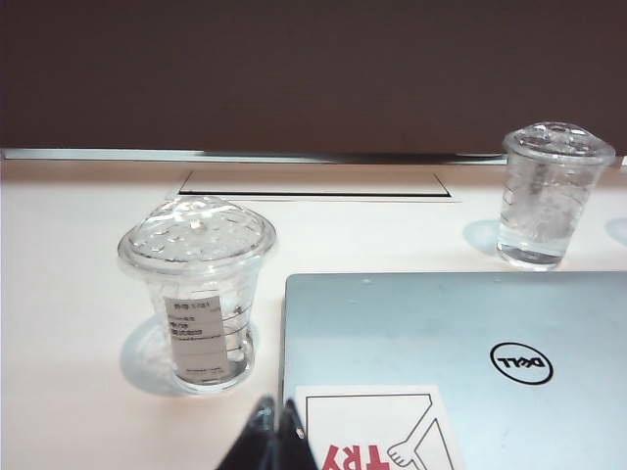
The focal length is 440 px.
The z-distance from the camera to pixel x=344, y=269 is 44.6 centimetres.
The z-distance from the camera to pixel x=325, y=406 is 27.0 centimetres.
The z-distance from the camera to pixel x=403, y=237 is 51.0 centimetres.
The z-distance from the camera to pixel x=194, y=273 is 24.5 centimetres.
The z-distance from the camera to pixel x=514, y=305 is 36.7 centimetres.
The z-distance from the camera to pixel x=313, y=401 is 27.3 centimetres.
